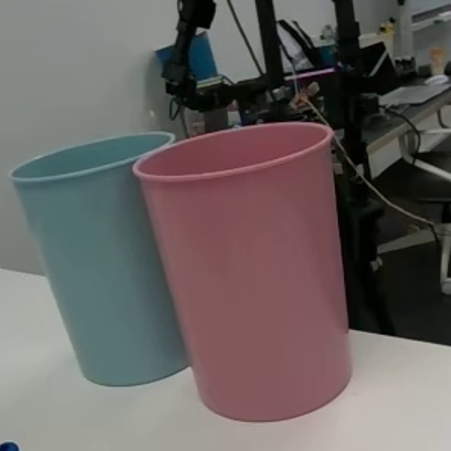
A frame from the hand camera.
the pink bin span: 0.26 metres
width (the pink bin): 0.14 metres
